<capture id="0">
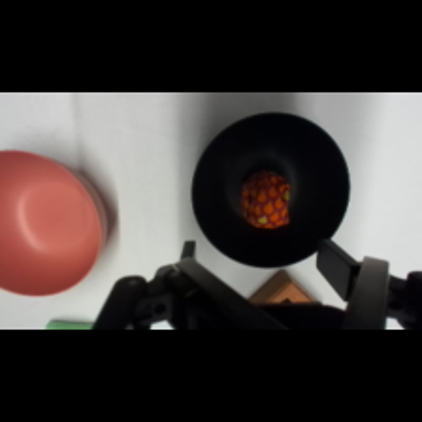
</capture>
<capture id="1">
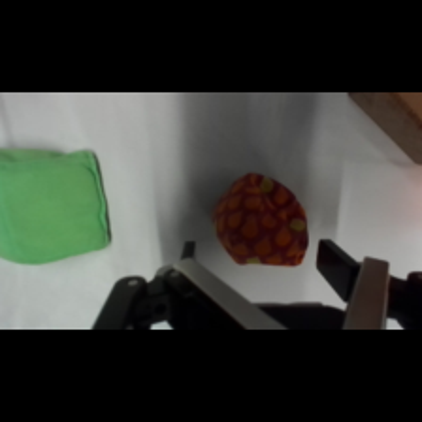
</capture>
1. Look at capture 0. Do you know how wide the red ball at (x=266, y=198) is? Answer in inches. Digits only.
2.3
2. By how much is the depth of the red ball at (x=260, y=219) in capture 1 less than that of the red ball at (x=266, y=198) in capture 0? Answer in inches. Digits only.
5.1
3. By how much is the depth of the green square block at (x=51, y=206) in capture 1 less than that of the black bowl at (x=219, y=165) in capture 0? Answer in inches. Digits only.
5.0
